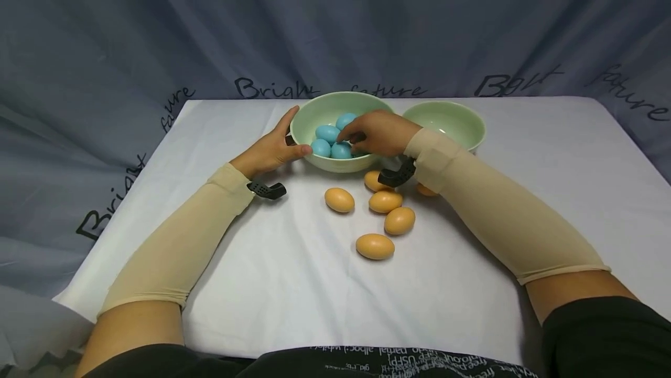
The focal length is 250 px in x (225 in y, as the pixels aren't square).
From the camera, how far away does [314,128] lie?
0.527 metres

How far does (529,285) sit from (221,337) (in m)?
0.422

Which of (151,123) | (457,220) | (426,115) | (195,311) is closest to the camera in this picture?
(195,311)

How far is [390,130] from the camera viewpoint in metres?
0.367

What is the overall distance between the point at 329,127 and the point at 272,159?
16.7 cm

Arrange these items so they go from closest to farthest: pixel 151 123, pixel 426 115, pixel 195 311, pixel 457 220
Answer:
pixel 195 311, pixel 457 220, pixel 426 115, pixel 151 123

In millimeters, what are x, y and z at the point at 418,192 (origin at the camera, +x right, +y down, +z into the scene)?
(164, 7, 453)

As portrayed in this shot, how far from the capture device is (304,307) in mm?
363

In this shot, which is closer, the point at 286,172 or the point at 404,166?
the point at 404,166

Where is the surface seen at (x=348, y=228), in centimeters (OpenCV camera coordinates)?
(3.6, 7.5, 42.7)

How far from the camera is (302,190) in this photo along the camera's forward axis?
47.7 cm

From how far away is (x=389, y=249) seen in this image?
0.381 m

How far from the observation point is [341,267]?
388 millimetres

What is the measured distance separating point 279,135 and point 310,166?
0.327 feet

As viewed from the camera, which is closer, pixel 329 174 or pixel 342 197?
pixel 342 197

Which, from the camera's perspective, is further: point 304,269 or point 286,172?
point 286,172

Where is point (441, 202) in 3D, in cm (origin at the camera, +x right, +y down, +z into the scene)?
(20.3, 2.6, 44.6)

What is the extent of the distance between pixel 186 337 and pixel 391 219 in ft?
1.168

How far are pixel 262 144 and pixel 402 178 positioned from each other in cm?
25.1

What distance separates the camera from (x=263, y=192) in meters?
0.434

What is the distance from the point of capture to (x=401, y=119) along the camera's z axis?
1.264 ft

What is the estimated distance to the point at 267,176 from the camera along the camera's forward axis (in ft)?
1.656

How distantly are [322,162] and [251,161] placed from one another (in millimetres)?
127
